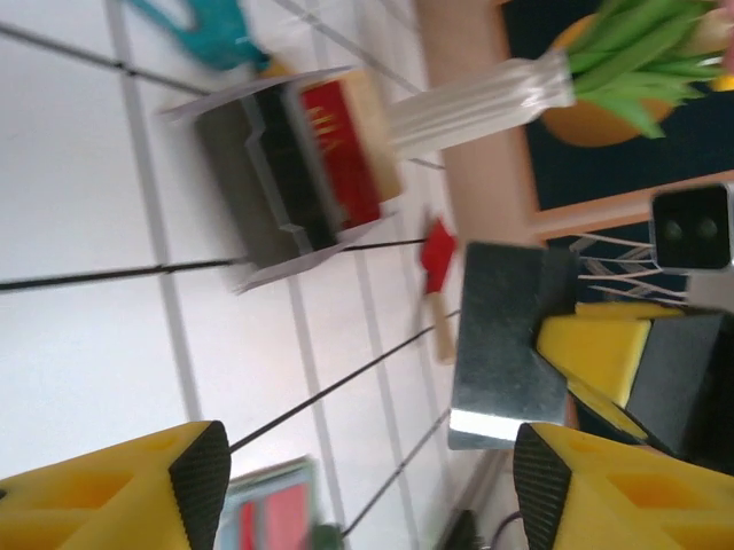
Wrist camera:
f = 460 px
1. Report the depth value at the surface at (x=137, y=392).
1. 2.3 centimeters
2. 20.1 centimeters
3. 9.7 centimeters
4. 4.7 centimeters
2
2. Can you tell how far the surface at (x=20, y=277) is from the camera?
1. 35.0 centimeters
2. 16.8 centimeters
2
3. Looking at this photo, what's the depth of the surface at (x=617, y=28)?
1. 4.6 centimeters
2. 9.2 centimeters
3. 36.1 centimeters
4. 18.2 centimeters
3
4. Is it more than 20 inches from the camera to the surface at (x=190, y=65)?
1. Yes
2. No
2
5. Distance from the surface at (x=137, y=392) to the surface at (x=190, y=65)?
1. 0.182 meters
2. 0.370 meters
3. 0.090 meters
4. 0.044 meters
1
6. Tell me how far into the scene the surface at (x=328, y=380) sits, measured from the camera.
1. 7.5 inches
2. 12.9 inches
2
